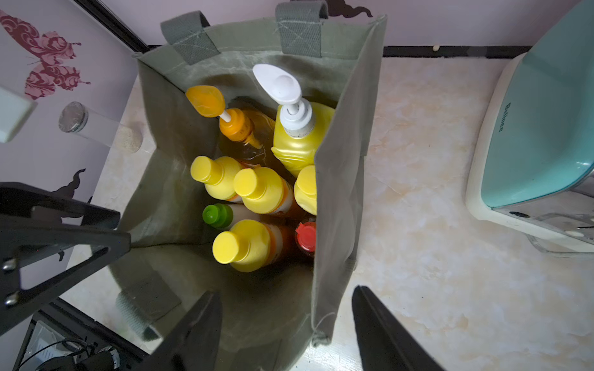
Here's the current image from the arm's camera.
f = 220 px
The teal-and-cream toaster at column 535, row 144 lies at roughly 10.4 in from the camera.
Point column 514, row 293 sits 13.7 in from the camera.
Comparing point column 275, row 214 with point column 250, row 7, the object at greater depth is point column 250, row 7.
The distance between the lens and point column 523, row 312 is 13.5 in.
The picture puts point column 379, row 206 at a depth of 16.3 in.
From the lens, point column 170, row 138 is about 9.4 in away.
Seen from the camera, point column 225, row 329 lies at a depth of 7.5 in.
